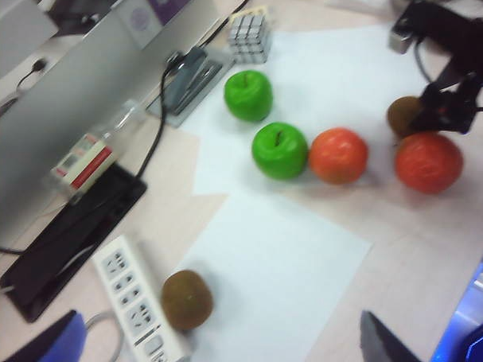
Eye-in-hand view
What direction, left or right, puts the gripper in line with the kiwi @ (186,297)?
Answer: Left
hmm, the power strip... left of my hand or right?
Answer: Left
Along the gripper's pointing direction, how far is the fingertip plane from the kiwi @ (186,297)? No need to be exact. Write numbers in words.
Answer: Twenty-four centimetres
